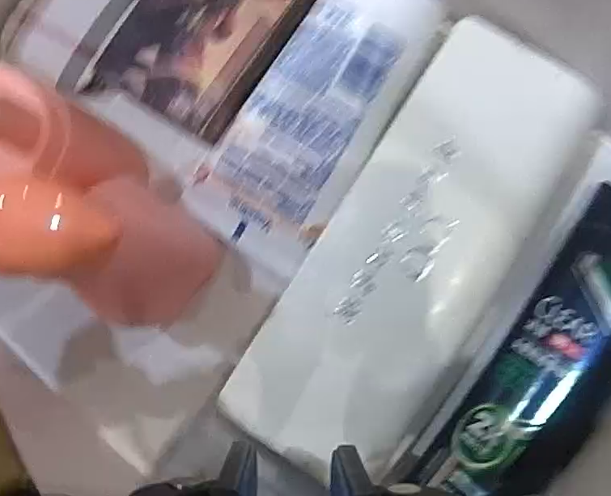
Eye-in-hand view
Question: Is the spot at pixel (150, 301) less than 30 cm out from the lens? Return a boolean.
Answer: True

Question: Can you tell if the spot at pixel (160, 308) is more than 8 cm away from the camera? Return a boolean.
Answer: True

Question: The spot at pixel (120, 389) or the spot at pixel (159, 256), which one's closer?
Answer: The spot at pixel (159, 256) is closest.

